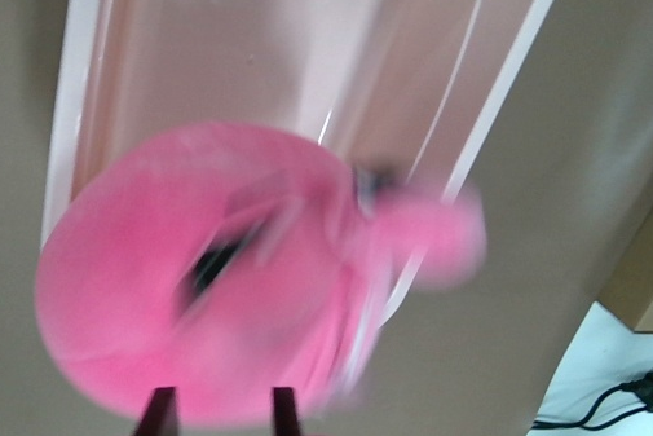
> Is the gripper lined up with the blurred toy at (215,281) to within 0.021 meters?
(A) No
(B) Yes
A
> How far forward until the jaws are level with the blurred toy at (215,281)?
(A) 0.040 meters
(B) 0.029 meters
B
